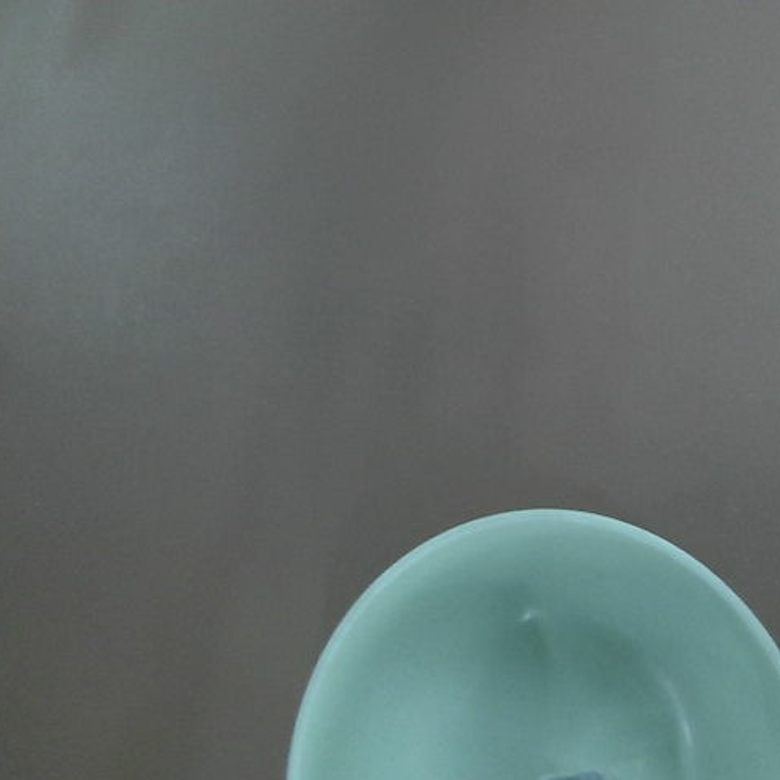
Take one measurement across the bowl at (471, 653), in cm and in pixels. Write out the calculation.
True size ≈ 11.8 cm
Edges: (326, 645), (775, 645)
Apparent size = 775 - 326 = 449 px
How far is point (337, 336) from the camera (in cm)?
30.8
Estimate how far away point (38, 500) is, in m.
0.310
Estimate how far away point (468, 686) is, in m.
0.235
